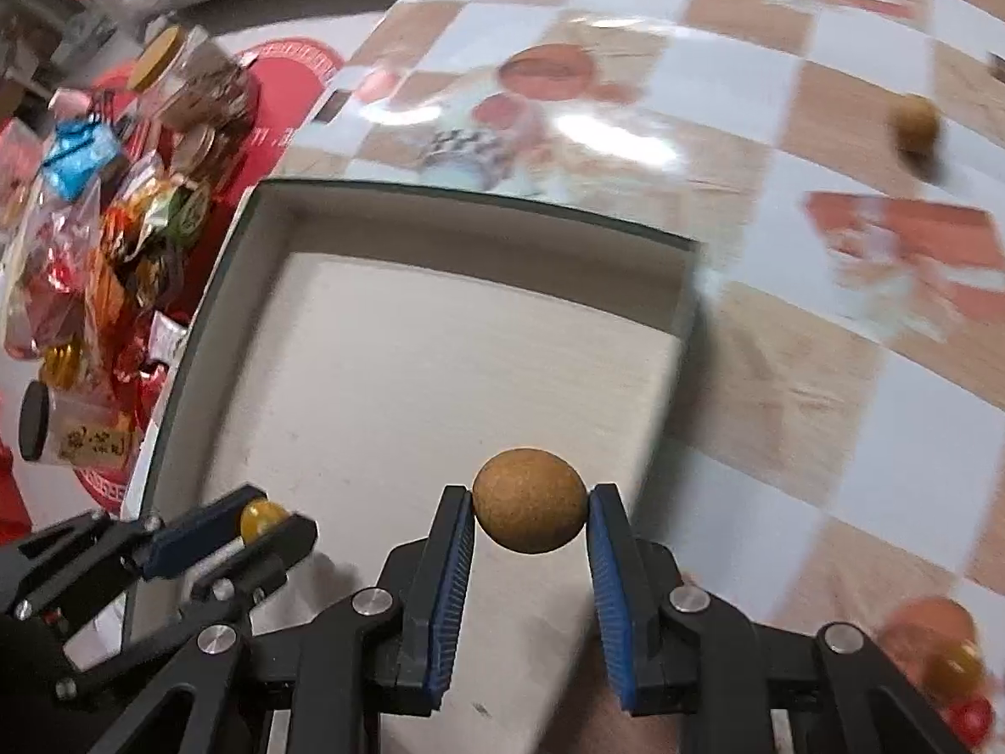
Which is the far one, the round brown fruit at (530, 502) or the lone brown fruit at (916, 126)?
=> lone brown fruit
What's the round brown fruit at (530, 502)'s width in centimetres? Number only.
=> 2.5
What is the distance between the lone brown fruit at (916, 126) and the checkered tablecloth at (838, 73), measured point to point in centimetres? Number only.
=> 5.3
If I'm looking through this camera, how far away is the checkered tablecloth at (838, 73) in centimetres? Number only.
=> 18.1
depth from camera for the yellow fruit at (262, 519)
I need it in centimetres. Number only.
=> 16.8
